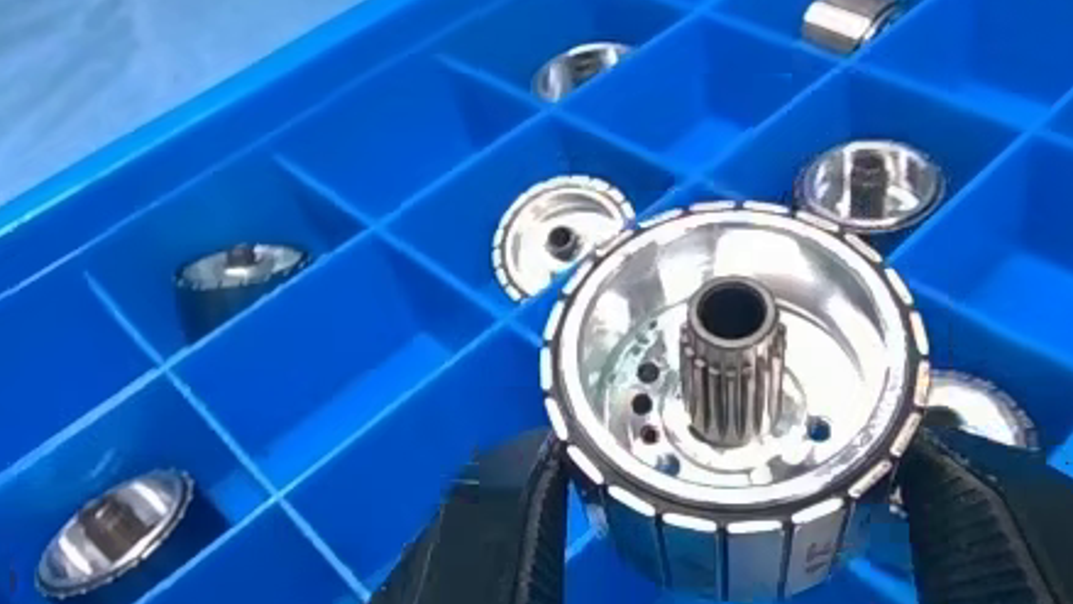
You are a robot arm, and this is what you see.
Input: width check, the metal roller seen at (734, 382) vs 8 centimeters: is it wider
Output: no
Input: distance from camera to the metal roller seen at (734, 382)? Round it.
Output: 10 centimeters
